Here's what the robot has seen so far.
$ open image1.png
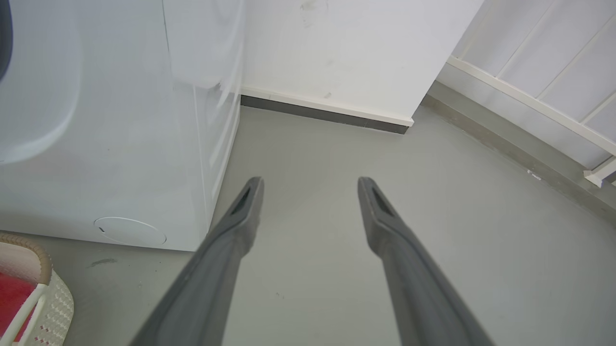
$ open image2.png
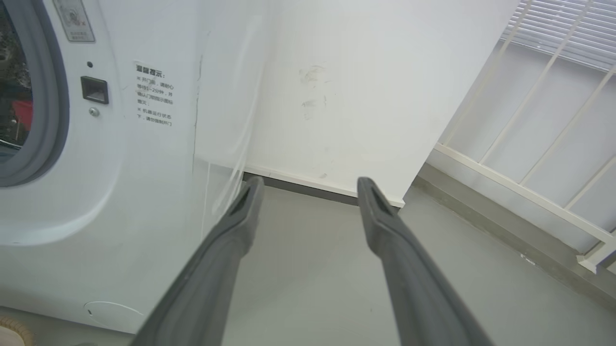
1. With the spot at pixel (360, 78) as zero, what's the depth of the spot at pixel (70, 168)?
-20.5 inches
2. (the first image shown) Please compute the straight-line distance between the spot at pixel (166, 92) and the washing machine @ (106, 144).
4.4 inches
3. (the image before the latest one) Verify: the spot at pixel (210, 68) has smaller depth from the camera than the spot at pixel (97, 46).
no
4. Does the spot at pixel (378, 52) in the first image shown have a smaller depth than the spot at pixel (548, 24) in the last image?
yes
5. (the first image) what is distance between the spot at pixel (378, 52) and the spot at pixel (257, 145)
20.0 inches
